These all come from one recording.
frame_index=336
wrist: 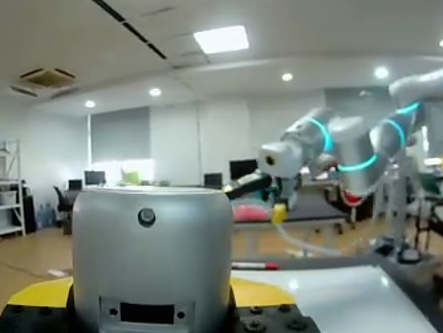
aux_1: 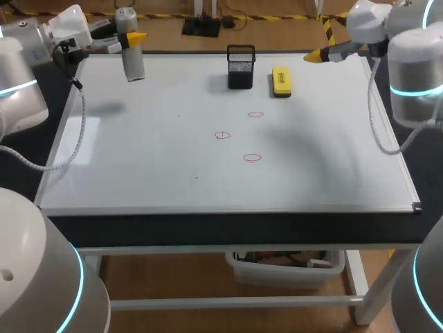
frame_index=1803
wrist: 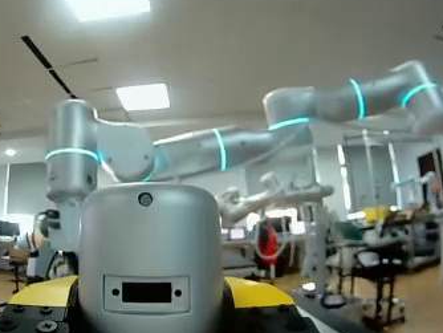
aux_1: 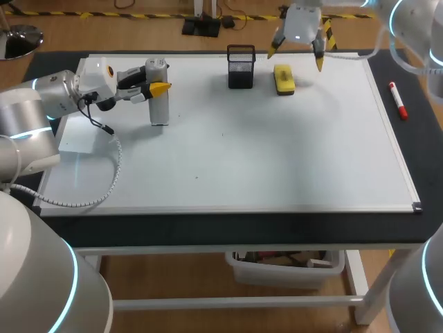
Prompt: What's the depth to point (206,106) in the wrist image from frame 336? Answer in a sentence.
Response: Point (206,106) in the wrist image from frame 336 is at a depth of 5.05 m.

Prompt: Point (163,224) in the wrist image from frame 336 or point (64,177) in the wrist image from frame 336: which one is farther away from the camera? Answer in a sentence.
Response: Between point (163,224) in the wrist image from frame 336 and point (64,177) in the wrist image from frame 336, the more distant from the lens is point (64,177) in the wrist image from frame 336.

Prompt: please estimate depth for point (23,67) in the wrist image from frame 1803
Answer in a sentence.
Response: The camera is separated from point (23,67) in the wrist image from frame 1803 by 2.25 m.

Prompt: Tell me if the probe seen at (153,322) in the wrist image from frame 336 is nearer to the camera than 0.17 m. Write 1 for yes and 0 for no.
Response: 1

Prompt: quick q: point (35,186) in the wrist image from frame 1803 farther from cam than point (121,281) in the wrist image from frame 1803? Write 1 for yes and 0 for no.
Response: 1

